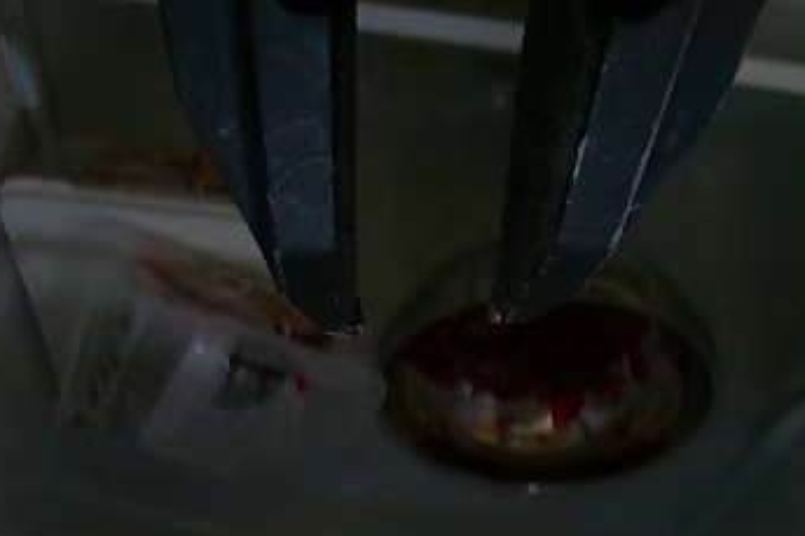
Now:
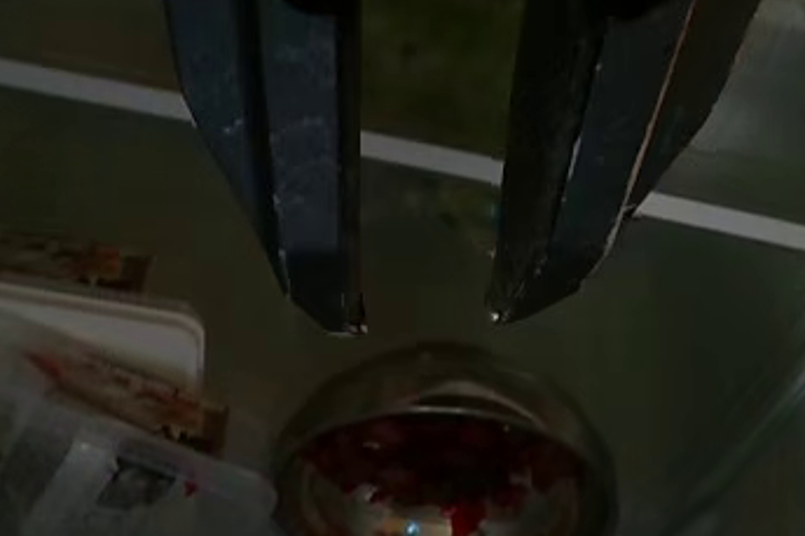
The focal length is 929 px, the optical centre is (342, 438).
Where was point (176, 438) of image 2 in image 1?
[288, 336]
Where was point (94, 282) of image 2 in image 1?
[201, 187]
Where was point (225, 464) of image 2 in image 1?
[335, 359]
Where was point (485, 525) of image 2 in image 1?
[586, 414]
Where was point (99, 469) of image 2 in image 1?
[214, 369]
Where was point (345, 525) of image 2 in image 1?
[448, 421]
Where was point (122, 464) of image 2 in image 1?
[236, 363]
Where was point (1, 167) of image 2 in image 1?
[105, 81]
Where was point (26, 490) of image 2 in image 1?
[145, 395]
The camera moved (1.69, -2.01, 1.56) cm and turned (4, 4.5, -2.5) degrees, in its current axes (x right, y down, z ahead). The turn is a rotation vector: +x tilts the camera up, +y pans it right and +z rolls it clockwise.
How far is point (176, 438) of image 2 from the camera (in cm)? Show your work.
Match in image 1: (288, 336)
Lens distortion: small
Without the rotation = (288, 336) rotated by (-4, -4.5, 2.5) degrees = (218, 397)
Disparity in x = 218 − 176 = 42 px
Pixels from centre = 218 − 342 = -124 px
Depth = (focal length × move right − pixels from centre × move ahead) ÷ disparity = (929 × 1.69 − (-124) × 1.56) ÷ 42 = (1570.01 − (-193.44)) ÷ 42 = 1763.45 ÷ 42 = 42.0 cm
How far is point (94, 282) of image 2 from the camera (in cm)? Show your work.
Match in image 1: (201, 187)
Lens distortion: small
Without the rotation = (201, 187) rotated by (-4, -4.5, 2.5) degrees = (138, 245)
Disparity in x = 138 − 94 = 44 px
Pixels from centre = 138 − 342 = -204 px
Depth = (focal length × move right − pixels from centre × move ahead) ÷ disparity = (929 × 1.69 − (-204) × 1.56) ÷ 44 = (1570.01 − (-318.24)) ÷ 44 = 1888.25 ÷ 44 = 42.9 cm
